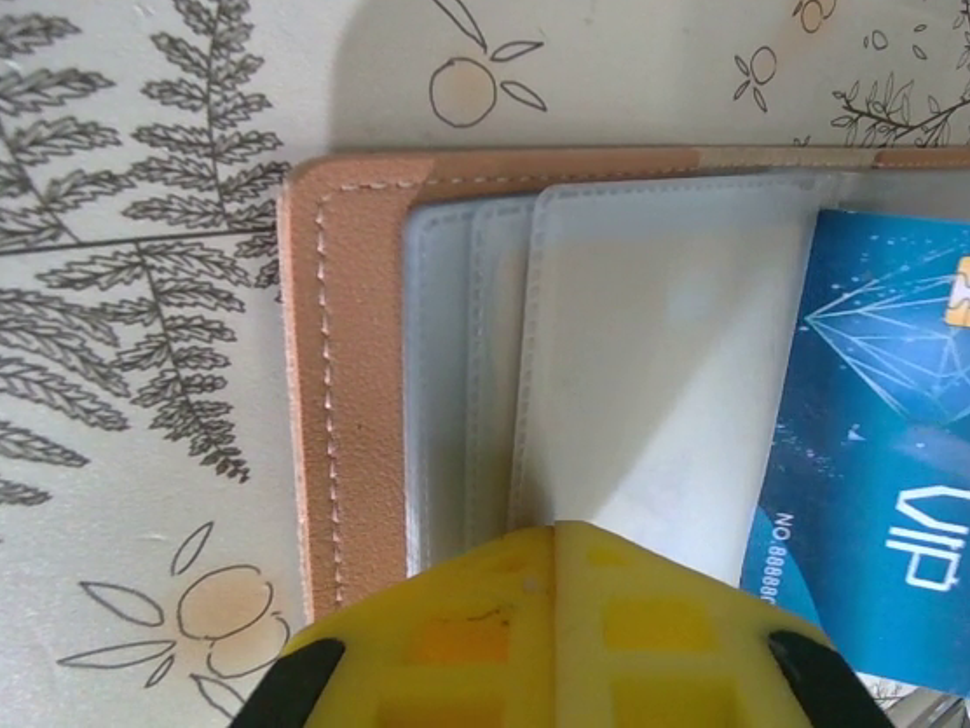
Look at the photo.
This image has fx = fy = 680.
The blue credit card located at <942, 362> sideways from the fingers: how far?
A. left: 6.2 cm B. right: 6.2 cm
B.
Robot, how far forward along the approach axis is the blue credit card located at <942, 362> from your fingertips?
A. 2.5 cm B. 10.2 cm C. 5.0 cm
A.
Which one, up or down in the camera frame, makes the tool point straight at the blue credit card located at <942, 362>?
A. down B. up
B.
